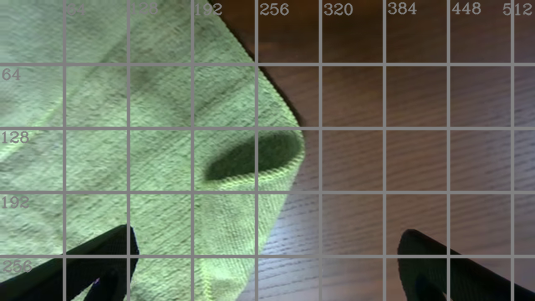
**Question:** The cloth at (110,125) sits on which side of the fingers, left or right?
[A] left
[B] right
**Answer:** [A] left

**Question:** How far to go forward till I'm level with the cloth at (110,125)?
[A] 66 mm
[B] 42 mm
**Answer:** [A] 66 mm

